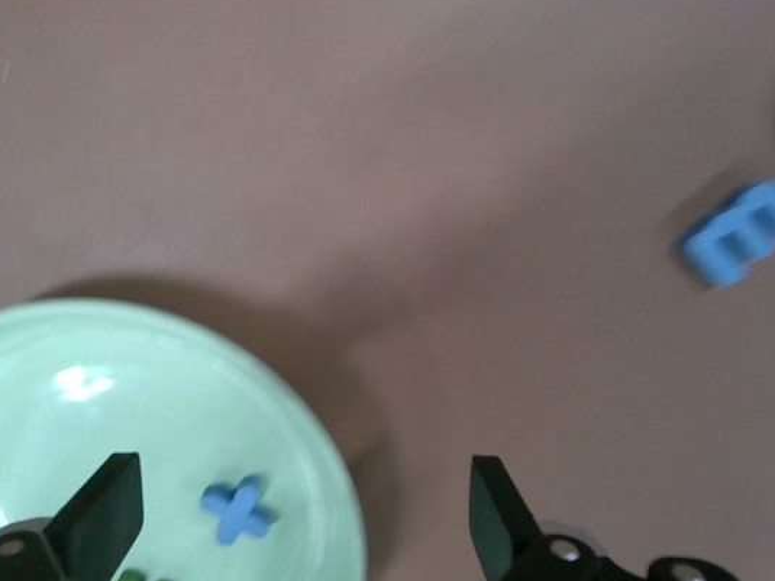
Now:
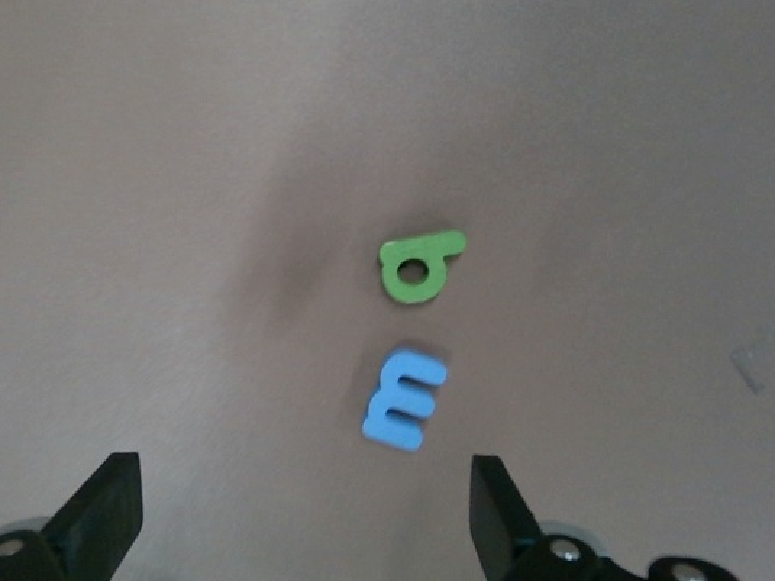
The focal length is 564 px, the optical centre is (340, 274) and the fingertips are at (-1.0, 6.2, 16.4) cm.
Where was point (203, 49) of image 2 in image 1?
out of view
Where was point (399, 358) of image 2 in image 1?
[765, 190]
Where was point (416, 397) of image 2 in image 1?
[763, 236]
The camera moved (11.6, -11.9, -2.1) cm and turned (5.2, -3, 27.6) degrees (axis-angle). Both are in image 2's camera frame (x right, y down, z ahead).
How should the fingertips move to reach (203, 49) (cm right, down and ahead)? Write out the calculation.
Match in image 1: out of view, so can't triangulate
Depth by eye ~ 20.9 cm
Right of the camera = (x - centre x) * depth / focal length = (203 - 340) * 20.9 / 564 = -5.1 cm
Down from the camera = (y - centre y) * depth / focal length = (49 - 274) * 20.9 / 564 = -8.3 cm
From the fingertips = (right, down, depth) - fingertips = (-5.1, -8.3, 20.9) - (-1.0, 6.2, 16.4) = (-4.1, -14.5, 4.5) cm
Is that point where the fingertips would close? no
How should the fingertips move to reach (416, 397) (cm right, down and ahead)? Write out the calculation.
Match in image 1: (763, 236)
Lens distortion: small
With the camera's turn undone = (763, 236) rotated by (-5.2, 3, -27.6) degrees = (746, 82)
Parallax in x = 746 - 416 = 330 px
Pixels from centre = 746 - 340 = 406 px
Depth = (focal length * move right - pixels from centre * move ahead) / parallax = (564 * 11.6 - 406 * (-2.1)) / 330 = (6542.4 - (-852.6)) / 330 = 7395 / 330 = 22.4 cm
Right of the camera = (x - centre x) * depth / focal length = (416 - 340) * 22.4 / 564 = 3.0 cm
Down from the camera = (y - centre y) * depth / focal length = (397 - 274) * 22.4 / 564 = 4.9 cm
From the fingertips = (right, down, depth) - fingertips = (3.0, 4.9, 22.4) - (-1.0, 6.2, 16.4) = (4.0, -1.3, 6.0) cm
Is that point where the fingertips would close? no
